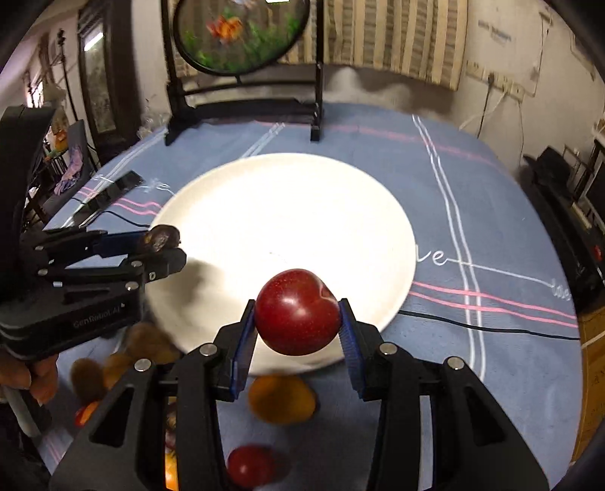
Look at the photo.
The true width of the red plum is thirty-seven millimetres.
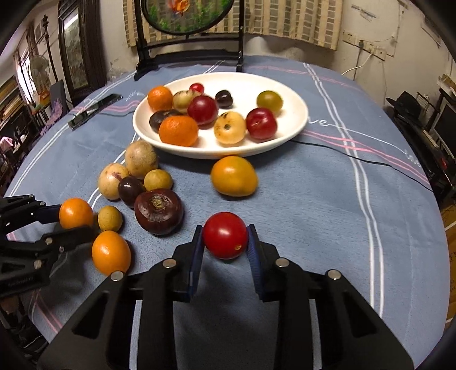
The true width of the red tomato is twenty-eight millimetres.
